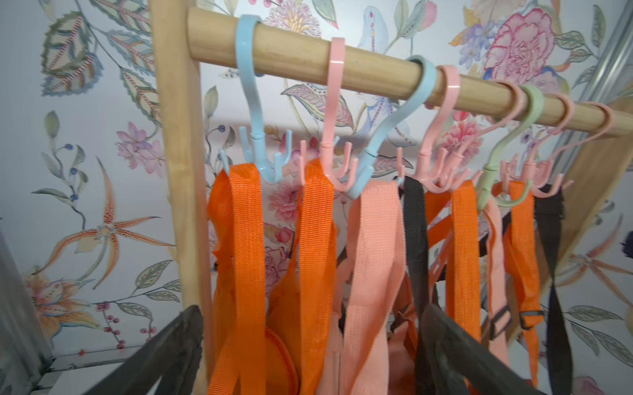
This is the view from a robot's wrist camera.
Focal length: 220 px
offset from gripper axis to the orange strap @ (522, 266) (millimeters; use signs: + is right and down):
260, 114
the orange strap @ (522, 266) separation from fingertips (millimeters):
318
